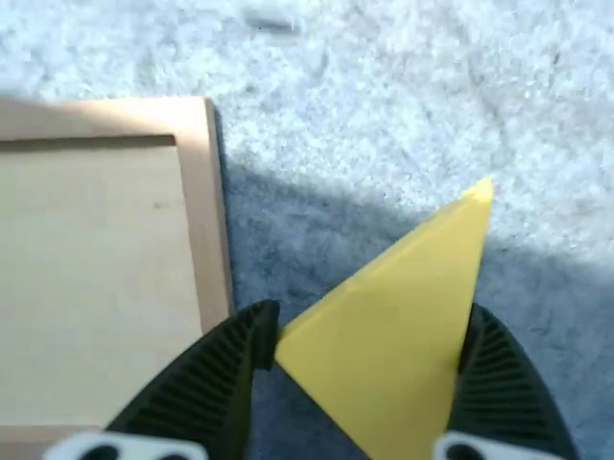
Point 236,171 is how far from the yellow triangle near 399,321? (Unit: cm) No need to be exact.

6 centimetres

What distance is the yellow triangle near 399,321 from the camera at? (Unit: cm) No need to be exact.

11 centimetres

Is the gap between the camera and point 550,316 smaller than 21 centimetres? True or false?

true

